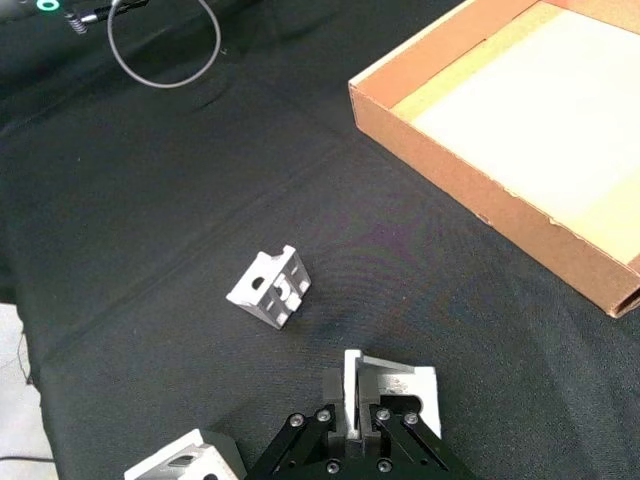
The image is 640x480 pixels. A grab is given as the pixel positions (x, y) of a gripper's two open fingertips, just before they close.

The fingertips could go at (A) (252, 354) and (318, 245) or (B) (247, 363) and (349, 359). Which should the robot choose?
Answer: A

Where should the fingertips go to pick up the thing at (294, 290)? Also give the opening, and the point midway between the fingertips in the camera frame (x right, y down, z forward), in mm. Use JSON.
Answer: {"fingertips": [[247, 320], [326, 277]], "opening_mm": 49, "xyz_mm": [-17, 32, 216]}

